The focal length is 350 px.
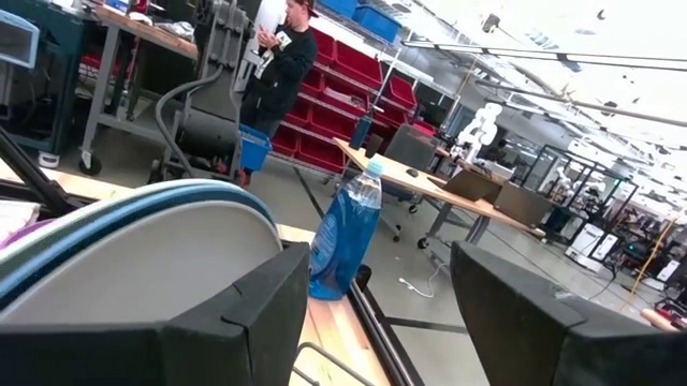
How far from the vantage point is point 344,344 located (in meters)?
0.557

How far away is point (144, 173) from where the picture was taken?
2511 millimetres

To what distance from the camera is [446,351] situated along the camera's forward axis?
2163 mm

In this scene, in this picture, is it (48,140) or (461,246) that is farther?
(48,140)

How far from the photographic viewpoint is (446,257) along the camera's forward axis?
11.497ft

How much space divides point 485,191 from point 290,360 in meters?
3.030

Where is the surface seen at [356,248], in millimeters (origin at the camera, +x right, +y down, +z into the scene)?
(23, 99, 636)

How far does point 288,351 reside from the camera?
8.6 cm

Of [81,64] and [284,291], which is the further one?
[81,64]

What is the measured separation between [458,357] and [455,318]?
0.431 metres

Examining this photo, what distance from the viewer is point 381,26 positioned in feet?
10.946

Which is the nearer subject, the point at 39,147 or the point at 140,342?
the point at 140,342

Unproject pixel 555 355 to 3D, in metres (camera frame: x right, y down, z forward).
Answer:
(0.038, 0.029, 0.061)

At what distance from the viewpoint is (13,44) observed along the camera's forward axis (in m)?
1.763

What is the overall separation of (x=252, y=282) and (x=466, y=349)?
2558 millimetres

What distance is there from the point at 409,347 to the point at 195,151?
6.525 feet

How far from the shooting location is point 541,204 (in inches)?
113.36
